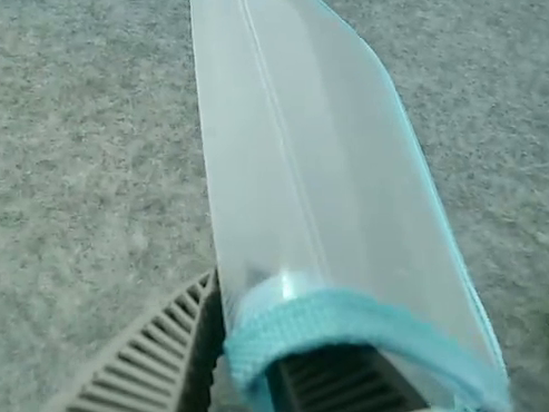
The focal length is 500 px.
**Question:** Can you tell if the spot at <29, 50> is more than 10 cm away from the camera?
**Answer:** Yes.

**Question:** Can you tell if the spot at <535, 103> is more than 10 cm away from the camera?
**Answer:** Yes.

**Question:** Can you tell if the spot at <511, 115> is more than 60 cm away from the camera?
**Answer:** No.

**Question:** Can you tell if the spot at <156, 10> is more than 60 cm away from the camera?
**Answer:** No.

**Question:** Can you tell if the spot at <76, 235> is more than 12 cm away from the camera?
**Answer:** Yes.

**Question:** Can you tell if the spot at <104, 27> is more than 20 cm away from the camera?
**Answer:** Yes.

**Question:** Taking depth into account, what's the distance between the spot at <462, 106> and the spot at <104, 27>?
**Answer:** 18.6 cm.

